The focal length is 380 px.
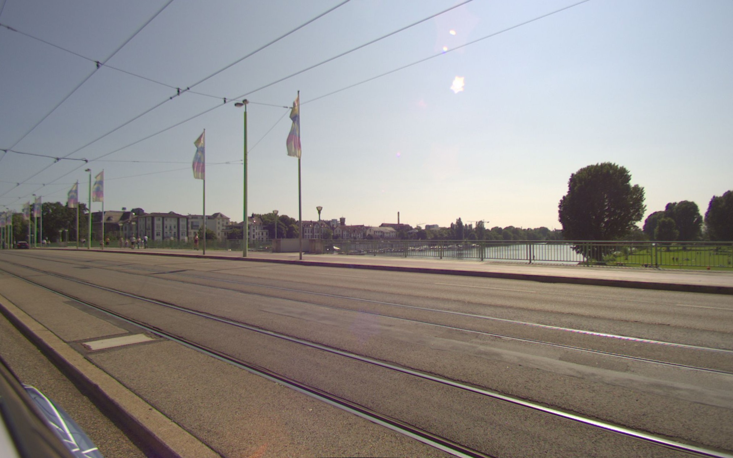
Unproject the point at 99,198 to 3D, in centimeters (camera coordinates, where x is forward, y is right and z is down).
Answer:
(4772, -3281, -352)

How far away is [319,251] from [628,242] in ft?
61.6

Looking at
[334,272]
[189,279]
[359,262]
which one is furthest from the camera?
[359,262]

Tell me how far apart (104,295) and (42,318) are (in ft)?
9.42

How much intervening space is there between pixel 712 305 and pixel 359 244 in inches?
753

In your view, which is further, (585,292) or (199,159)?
(199,159)

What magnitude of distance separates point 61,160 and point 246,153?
35.3 feet

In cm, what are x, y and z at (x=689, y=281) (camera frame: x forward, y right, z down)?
(1113, 960, 153)

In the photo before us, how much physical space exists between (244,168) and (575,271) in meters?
21.2

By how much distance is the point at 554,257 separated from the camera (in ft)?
58.1

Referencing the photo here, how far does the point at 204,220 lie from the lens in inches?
1207

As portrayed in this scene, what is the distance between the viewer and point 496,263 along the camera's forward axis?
61.2 ft

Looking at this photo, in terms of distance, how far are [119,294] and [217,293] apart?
2507mm

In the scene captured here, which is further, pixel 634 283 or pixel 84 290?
pixel 634 283

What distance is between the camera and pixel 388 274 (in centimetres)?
1603

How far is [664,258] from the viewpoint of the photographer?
15.1 m

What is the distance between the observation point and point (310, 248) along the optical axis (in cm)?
2871

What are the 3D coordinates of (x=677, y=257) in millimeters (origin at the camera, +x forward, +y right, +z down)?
(14994, 12452, 1153)

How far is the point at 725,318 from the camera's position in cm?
672

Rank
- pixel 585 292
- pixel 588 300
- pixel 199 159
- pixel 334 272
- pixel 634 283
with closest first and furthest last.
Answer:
pixel 588 300 < pixel 585 292 < pixel 634 283 < pixel 334 272 < pixel 199 159

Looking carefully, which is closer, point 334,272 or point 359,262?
point 334,272

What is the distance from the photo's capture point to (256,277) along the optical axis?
1458 cm

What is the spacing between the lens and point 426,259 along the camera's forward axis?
881 inches
